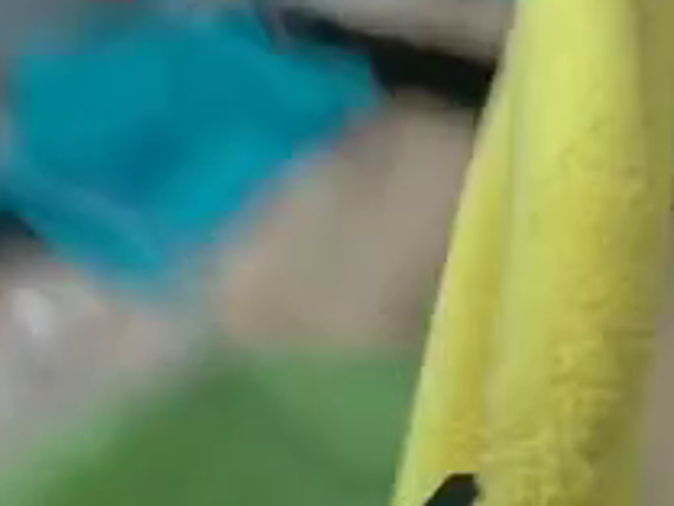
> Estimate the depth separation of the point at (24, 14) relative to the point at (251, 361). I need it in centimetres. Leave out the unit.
215.2
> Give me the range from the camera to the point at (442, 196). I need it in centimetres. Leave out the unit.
65.9
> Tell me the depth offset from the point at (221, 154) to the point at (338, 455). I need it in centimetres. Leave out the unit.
-19.4
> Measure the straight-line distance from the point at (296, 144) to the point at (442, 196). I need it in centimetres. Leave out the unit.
10.5
